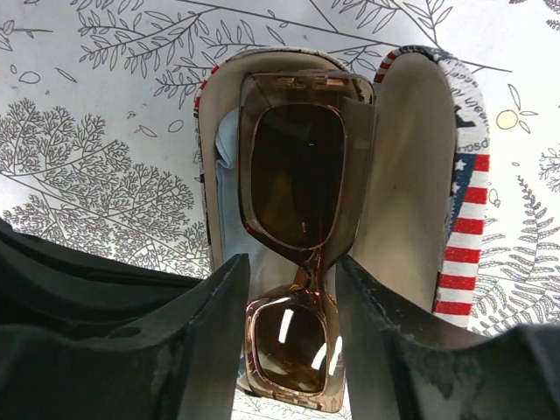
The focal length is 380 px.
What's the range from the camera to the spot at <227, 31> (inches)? Roughly 5.6 inches.
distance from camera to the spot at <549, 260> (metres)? Maybe 0.173 metres.
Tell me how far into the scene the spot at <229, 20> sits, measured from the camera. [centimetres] Depth: 14.1 centimetres.
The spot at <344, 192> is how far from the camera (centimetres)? The camera is 13.6 centimetres from the spot at <344, 192>.
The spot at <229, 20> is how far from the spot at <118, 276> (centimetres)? That's roughly 9.9 centimetres.
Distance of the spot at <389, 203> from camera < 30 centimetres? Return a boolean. True
